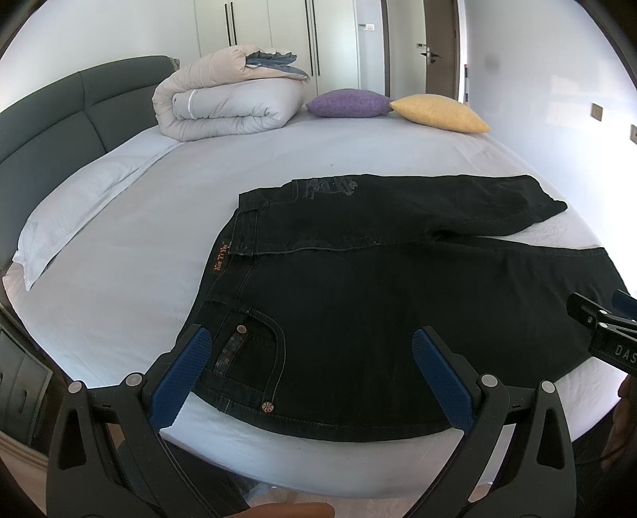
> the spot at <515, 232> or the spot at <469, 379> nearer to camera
the spot at <469, 379>
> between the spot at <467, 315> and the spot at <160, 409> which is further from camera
the spot at <467, 315>
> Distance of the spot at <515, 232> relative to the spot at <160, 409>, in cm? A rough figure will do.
around 51cm
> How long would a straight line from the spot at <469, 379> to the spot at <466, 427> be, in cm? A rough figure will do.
around 2cm
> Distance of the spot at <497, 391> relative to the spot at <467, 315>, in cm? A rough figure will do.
around 20cm
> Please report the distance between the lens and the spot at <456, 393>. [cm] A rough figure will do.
around 7cm
